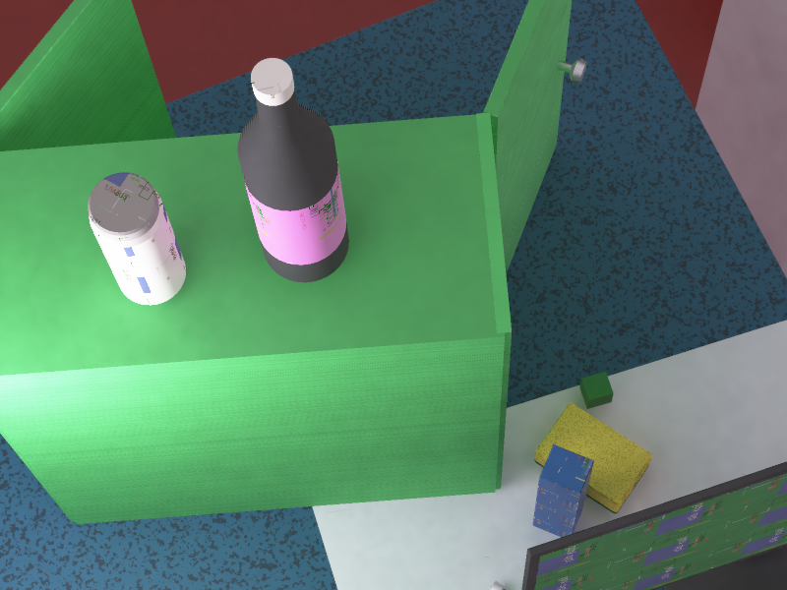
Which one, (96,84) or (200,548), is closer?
(96,84)

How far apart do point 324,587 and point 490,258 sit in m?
0.556

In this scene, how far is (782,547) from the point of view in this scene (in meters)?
1.950

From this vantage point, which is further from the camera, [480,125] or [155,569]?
[155,569]

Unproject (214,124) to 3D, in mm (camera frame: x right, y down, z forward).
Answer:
(-216, -206, 2179)

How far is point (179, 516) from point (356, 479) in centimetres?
22.3

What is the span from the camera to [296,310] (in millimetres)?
1552

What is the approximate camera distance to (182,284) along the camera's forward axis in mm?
1558

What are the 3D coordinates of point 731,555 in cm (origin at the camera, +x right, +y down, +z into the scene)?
(34.4, 26.5, 183.7)

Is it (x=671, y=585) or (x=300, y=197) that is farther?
(x=671, y=585)

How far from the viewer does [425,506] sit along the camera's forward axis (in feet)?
6.538

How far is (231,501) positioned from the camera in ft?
6.427

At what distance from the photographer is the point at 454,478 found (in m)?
1.933

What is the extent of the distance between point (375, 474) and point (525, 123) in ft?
1.317

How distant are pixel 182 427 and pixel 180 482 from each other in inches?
7.29

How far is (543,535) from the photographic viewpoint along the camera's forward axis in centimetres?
197.6

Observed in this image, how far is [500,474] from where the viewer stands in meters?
1.943

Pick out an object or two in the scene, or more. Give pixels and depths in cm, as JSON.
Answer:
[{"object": "jar", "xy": [137, 238], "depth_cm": 143.4}, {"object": "bottle", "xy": [292, 179], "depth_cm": 138.1}]
